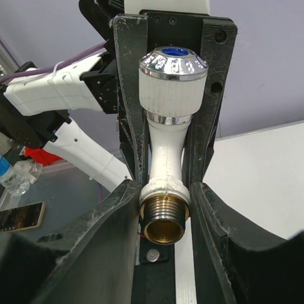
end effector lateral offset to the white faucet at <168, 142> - Right: 1 millimetre
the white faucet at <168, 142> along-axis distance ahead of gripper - 29 millimetres
